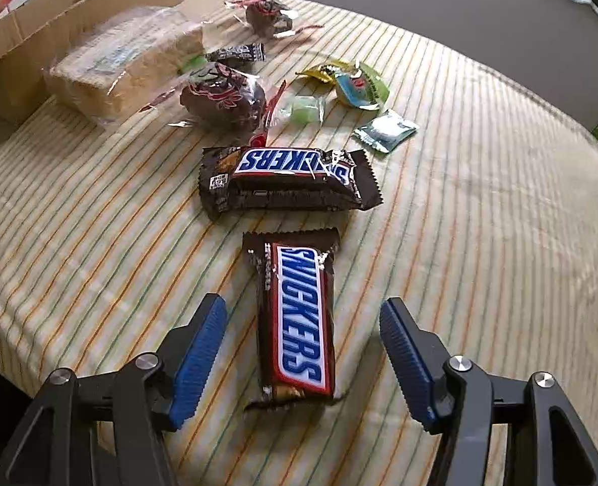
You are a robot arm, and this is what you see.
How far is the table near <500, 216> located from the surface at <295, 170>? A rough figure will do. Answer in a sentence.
The estimated distance from the surface at <295, 170> to the table near <500, 216> is 13 cm.

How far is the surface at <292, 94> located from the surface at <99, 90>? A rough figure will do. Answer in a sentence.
The estimated distance from the surface at <99, 90> to the surface at <292, 94> is 13 cm.

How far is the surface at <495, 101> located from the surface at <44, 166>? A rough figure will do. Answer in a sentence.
The estimated distance from the surface at <44, 166> to the surface at <495, 101> is 37 cm.

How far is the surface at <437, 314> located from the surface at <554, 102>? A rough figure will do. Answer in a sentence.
The estimated distance from the surface at <554, 102> to the surface at <437, 314> is 85 cm.

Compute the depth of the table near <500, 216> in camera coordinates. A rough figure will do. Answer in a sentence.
From the lens, the table near <500, 216> is about 17 cm away.

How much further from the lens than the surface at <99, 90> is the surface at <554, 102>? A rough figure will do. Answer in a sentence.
Taking the surface at <99, 90> as the reference, the surface at <554, 102> is farther away by 42 cm.

